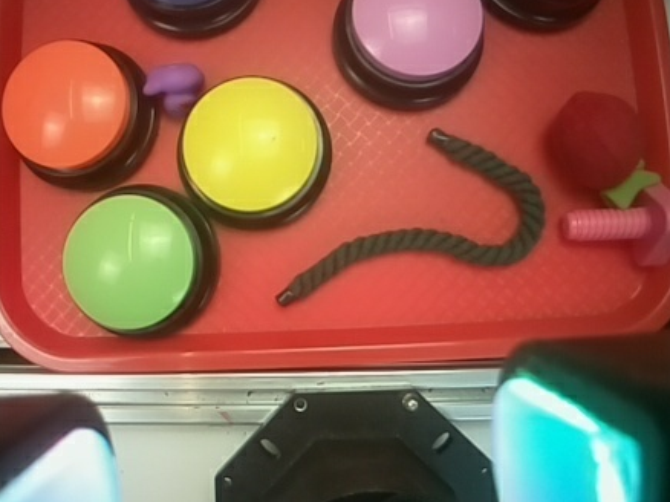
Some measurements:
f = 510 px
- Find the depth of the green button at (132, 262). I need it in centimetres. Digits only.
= 26
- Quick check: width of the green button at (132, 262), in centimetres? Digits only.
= 7
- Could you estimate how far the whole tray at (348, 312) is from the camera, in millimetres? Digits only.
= 302
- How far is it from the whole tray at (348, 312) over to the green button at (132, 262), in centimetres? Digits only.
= 13
